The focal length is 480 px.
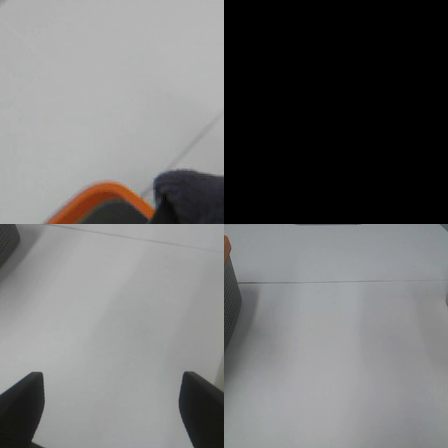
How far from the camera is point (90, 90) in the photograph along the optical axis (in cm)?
82.2

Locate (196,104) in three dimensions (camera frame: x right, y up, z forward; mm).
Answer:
(124, 11, 711)

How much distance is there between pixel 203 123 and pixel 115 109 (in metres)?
0.16

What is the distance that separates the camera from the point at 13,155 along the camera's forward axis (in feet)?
2.72

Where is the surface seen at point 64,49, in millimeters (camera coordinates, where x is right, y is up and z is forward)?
(-85, 113, 901)

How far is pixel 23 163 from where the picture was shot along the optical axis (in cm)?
80.9

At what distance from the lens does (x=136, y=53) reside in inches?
32.13

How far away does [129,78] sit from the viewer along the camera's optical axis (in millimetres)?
797

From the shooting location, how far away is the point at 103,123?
77.7 centimetres

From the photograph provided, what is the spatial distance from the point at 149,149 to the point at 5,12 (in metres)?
0.49

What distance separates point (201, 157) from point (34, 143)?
0.964 feet

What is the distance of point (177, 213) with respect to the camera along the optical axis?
0.10m

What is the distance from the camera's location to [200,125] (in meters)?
0.69

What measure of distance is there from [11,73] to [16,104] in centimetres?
7.6

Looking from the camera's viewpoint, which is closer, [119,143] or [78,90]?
[119,143]

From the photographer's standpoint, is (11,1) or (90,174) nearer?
(90,174)

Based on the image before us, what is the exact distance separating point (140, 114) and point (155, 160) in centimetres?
8.7

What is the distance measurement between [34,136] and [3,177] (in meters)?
0.08

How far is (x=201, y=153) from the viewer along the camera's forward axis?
0.67m

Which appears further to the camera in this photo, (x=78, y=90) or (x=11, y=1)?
(x=11, y=1)

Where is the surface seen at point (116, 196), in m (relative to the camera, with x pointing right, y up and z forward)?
(0.005, -0.080, 0.471)

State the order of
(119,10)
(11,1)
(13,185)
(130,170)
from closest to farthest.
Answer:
(130,170) → (13,185) → (119,10) → (11,1)

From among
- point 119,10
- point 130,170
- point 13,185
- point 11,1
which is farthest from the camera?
point 11,1
